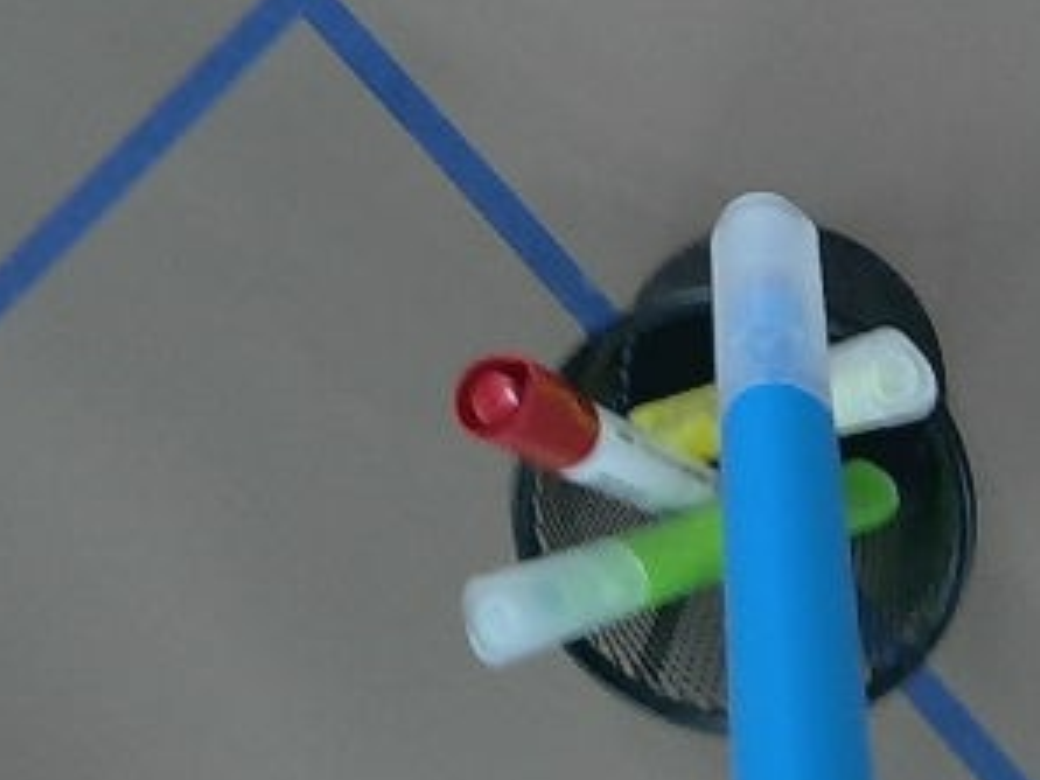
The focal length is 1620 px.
Query: Tell me the distance from the camera to the green pen. I need it in inches. A rough figure will do.
Result: approximately 12 in
